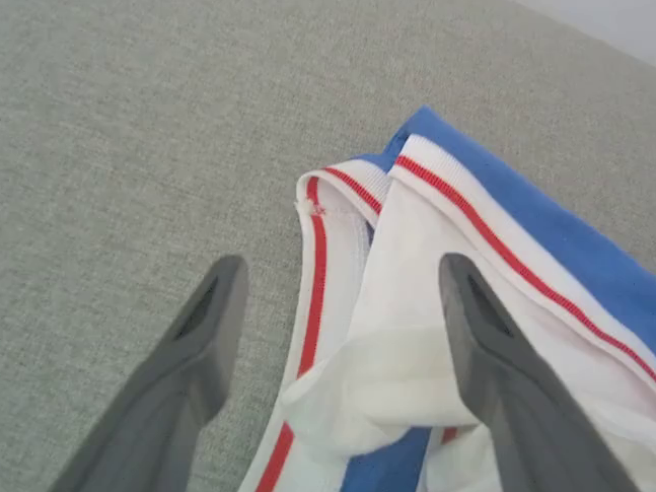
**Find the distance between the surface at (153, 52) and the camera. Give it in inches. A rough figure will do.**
8 in.

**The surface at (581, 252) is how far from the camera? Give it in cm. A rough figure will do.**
18 cm.

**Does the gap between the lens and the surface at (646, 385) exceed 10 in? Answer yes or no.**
No.

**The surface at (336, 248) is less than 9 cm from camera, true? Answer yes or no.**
No.

